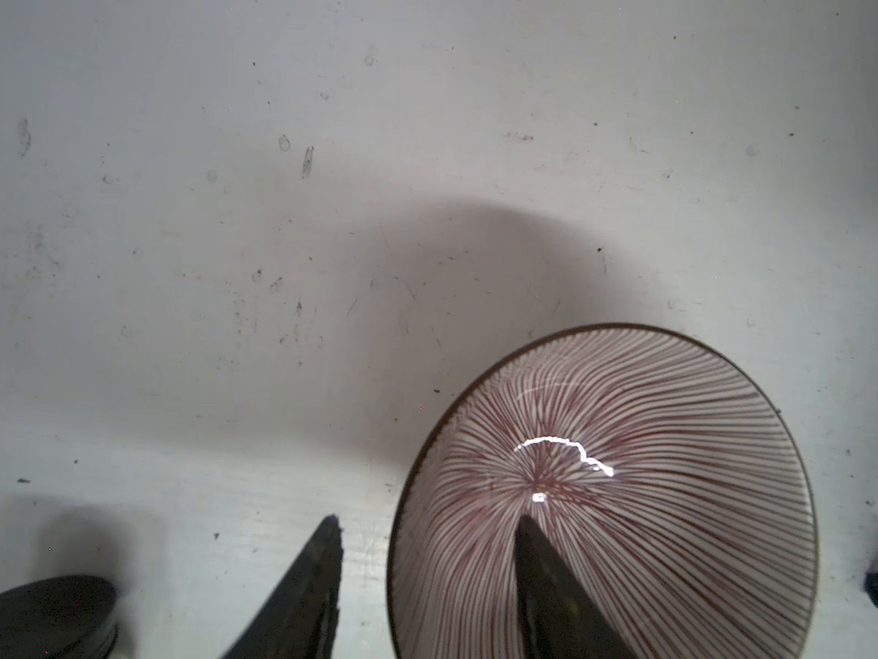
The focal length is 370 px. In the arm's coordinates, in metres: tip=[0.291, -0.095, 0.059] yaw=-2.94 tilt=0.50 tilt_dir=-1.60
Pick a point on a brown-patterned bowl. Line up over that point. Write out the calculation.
Brown-patterned bowl: at (615, 433)
Going straight down, the gripper lands at: (406, 464)
Error right in the picture ~ 0.075 m
Error up in the picture ~ 0.013 m
Picture right, in the arm's axes = (cos(yaw), sin(yaw)) = (cos(-2.94), sin(-2.94)) = (-0.980, -0.200)
Picture up, in the arm's axes = (-sin(yaw), cos(yaw)) = (0.200, -0.980)
Move = error right * picture right + error up * picture up = 0.075 * (-0.980, -0.200) + 0.013 * (0.200, -0.980) = (-0.071, -0.028) m
Target = tip + move = (0.291, -0.095) + (-0.071, -0.028) = (0.220, -0.123) m
Length of the move = sqrt((-0.071)**2 + (-0.028)**2) = 0.076 m
Lined up already (within 0.02 m)? 0.076 >= 0.02, so no
